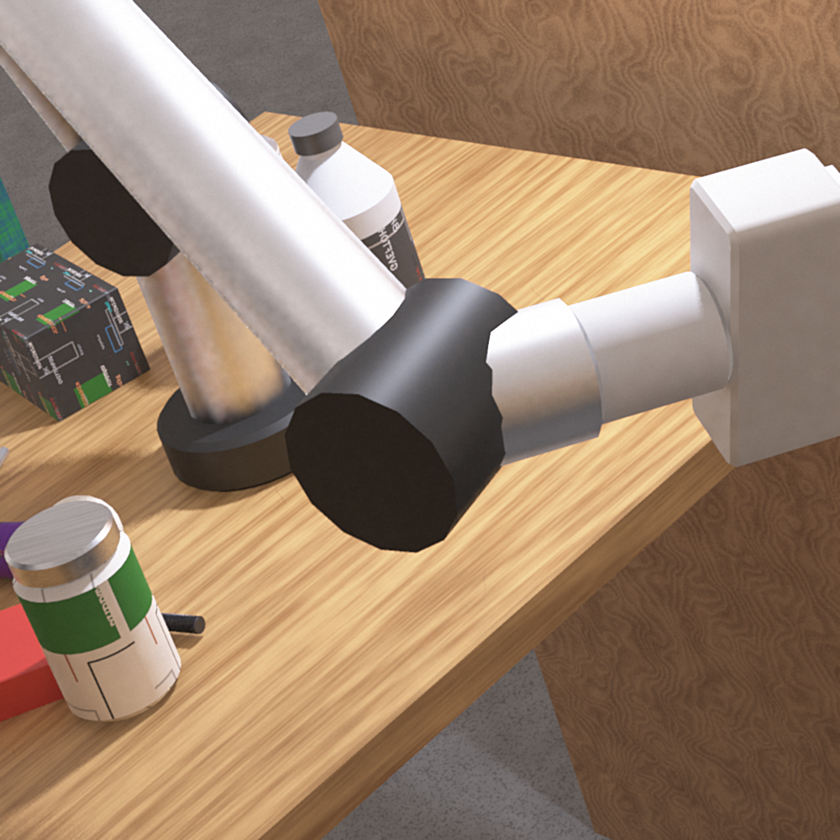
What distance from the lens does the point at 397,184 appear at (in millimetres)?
1667

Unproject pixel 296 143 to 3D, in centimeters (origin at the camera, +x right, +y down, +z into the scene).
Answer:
(-7.2, -16.1, 137.6)

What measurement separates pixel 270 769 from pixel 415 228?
0.551 meters

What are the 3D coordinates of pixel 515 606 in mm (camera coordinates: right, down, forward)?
(48, 94, 1195)

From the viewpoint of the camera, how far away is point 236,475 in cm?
136.1

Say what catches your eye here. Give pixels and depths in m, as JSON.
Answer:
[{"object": "jar", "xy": [92, 611], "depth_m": 1.170}]

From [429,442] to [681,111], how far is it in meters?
0.769

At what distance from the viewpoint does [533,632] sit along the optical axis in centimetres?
120.6

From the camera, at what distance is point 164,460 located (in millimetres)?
1427

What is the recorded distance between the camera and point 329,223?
1.043 meters

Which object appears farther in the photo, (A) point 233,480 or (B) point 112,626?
(A) point 233,480

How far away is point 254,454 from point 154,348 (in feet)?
0.759

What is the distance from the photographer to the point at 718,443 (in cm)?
106.3

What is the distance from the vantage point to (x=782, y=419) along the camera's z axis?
1045 millimetres

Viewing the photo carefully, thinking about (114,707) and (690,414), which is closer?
(114,707)

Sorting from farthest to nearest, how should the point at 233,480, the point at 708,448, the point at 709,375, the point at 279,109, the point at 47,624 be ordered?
the point at 279,109, the point at 233,480, the point at 708,448, the point at 47,624, the point at 709,375

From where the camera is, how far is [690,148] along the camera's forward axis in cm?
167.3

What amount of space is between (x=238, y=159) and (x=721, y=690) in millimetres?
1081
